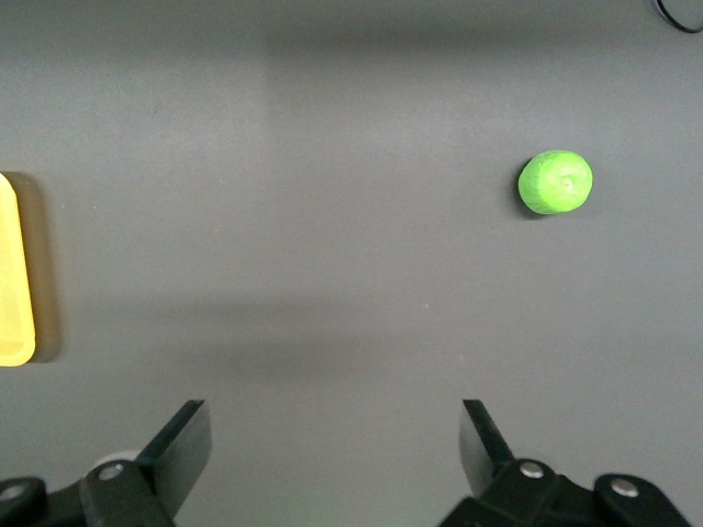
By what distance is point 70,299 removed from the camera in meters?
0.579

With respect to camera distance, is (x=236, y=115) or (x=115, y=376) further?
(x=115, y=376)

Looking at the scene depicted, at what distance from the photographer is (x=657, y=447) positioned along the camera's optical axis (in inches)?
23.09

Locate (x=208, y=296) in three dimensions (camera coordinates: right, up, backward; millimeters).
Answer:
(-196, -43, -570)

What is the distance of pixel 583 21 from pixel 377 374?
0.502 metres

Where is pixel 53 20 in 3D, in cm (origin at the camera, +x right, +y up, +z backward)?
(-36.5, 29.7, -51.1)

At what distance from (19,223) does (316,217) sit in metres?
0.382

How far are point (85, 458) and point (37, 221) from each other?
35.4 cm

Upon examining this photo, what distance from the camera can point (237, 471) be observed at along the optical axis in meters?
0.621

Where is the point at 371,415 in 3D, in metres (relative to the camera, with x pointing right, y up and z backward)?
(0.025, -0.211, -0.595)

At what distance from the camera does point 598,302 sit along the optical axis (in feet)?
1.805

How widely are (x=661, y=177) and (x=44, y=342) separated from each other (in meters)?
0.845

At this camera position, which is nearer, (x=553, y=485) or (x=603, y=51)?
(x=553, y=485)

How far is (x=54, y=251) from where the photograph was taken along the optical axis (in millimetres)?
566

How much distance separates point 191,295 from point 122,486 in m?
0.500

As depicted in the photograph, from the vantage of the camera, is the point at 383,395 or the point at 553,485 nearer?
the point at 553,485

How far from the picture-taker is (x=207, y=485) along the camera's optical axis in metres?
0.628

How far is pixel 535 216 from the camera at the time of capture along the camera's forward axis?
0.532 meters

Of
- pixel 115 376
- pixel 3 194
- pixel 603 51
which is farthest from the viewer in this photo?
pixel 115 376

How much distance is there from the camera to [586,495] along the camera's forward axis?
10.2cm

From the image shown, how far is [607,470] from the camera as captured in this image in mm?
596

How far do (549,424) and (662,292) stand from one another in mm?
229

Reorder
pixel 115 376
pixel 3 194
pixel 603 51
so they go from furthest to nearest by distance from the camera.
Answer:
1. pixel 115 376
2. pixel 3 194
3. pixel 603 51
